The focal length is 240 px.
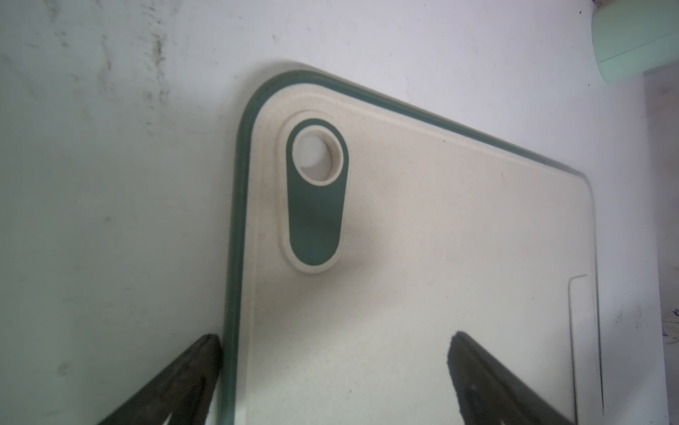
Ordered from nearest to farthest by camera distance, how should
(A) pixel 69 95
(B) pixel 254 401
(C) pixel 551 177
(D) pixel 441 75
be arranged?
(A) pixel 69 95 → (B) pixel 254 401 → (D) pixel 441 75 → (C) pixel 551 177

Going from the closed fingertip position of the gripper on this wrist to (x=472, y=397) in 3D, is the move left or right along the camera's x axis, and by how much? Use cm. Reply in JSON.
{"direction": "right", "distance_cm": 4.7}

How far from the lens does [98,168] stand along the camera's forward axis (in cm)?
8.3

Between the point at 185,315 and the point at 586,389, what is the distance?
1.326 feet

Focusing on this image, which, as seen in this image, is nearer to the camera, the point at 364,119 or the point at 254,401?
the point at 254,401

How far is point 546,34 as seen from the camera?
0.263 m

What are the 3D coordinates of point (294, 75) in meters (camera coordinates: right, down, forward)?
(-0.021, -0.061, 0.116)

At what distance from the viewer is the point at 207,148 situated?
0.098m

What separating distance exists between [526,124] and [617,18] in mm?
298

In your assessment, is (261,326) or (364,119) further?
(364,119)

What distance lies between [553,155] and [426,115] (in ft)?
0.635

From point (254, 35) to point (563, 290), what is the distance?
34.2cm

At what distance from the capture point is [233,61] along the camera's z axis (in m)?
0.105

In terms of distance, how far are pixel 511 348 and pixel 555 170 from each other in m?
0.178

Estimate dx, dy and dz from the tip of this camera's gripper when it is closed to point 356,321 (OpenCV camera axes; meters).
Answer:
(0.010, 0.005, 0.032)

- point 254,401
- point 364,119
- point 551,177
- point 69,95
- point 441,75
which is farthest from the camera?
point 551,177

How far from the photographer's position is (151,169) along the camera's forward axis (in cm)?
9.0

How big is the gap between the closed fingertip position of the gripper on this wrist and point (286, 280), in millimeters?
35

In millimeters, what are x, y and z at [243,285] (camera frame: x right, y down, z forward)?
(-40, 30, 102)

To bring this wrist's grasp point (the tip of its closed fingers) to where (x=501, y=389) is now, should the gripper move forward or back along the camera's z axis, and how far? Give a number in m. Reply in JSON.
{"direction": "back", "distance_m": 0.028}

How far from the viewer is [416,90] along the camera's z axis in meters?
0.157

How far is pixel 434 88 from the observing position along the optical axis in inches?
6.55

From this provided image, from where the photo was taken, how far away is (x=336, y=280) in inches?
4.84

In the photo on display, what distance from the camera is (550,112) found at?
0.256 m

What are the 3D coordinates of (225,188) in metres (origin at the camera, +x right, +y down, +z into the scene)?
(-0.047, -0.009, 0.101)

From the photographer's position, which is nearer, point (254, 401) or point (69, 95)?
point (69, 95)

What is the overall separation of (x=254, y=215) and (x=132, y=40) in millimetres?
75
